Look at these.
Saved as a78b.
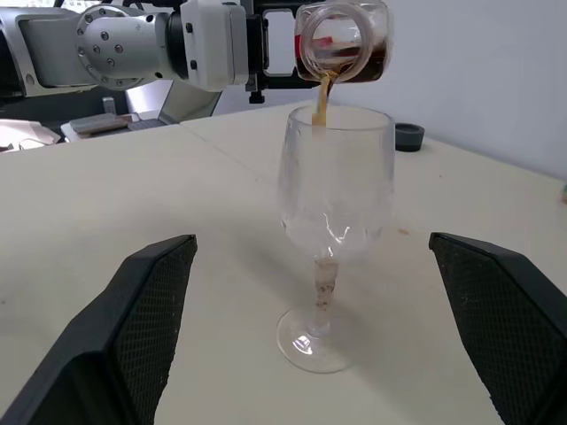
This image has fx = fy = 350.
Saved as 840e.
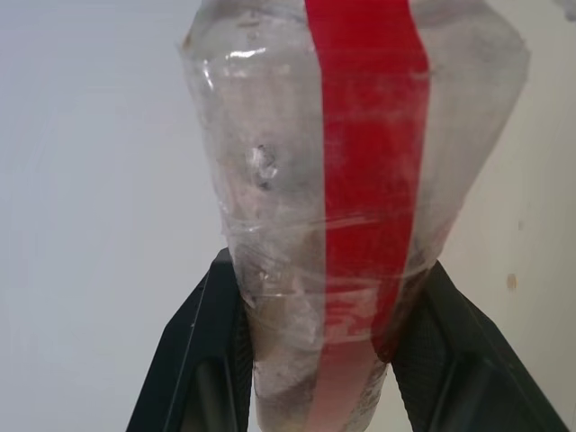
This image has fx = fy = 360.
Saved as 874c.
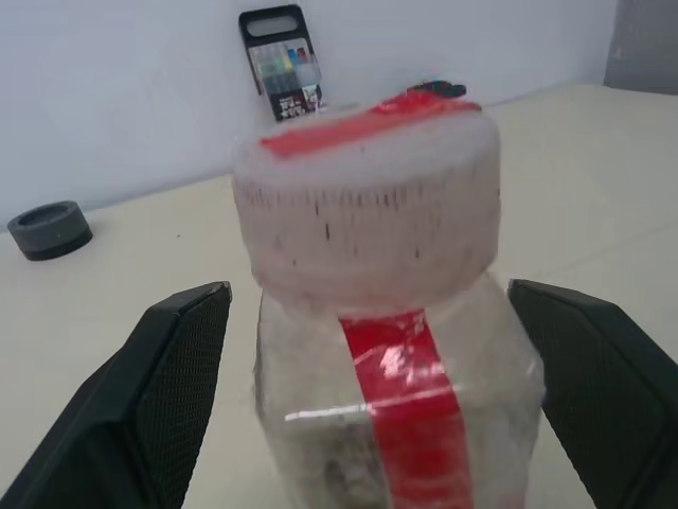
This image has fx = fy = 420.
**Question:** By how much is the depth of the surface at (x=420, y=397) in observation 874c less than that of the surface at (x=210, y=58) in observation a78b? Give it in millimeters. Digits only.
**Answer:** 152

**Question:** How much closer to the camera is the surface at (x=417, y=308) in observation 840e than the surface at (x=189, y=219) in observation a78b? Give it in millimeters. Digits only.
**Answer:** 343

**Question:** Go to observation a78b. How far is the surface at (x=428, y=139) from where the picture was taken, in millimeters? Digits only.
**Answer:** 660

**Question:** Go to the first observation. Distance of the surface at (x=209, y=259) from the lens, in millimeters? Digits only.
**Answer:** 346

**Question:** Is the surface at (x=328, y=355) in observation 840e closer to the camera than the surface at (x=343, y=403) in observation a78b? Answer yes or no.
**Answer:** Yes.

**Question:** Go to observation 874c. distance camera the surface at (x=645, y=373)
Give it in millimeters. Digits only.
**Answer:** 60

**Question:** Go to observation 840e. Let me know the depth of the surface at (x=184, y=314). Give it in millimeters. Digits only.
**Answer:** 66

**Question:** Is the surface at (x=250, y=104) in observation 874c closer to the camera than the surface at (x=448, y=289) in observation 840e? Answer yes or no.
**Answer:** No.

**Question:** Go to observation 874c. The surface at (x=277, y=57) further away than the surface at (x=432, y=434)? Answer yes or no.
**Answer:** Yes.

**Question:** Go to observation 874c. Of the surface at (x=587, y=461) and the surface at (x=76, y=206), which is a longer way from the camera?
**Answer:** surface at (x=76, y=206)

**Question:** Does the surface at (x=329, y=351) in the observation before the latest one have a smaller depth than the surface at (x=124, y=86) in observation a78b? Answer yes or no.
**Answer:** Yes.

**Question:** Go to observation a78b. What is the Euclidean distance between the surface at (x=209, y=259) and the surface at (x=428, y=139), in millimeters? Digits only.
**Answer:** 508

